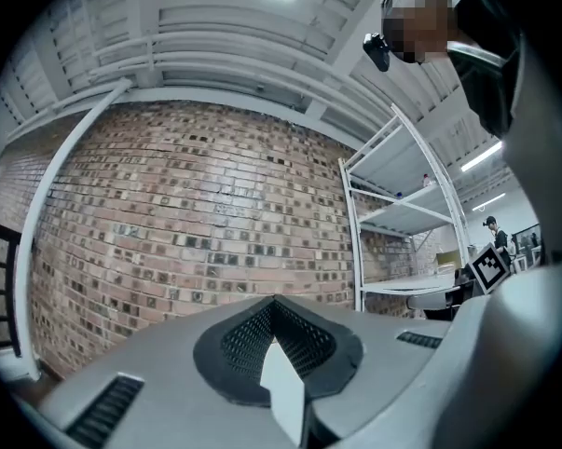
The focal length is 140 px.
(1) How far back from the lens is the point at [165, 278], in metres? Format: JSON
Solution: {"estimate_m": 0.494}
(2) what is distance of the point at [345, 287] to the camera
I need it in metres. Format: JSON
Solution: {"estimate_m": 0.794}
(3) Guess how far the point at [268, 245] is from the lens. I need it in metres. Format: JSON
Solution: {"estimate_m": 0.712}
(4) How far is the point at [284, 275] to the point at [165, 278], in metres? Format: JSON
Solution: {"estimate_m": 0.565}
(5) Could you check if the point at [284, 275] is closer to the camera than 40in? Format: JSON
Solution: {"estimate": true}
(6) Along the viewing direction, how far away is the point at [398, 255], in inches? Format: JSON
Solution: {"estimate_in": 43.1}
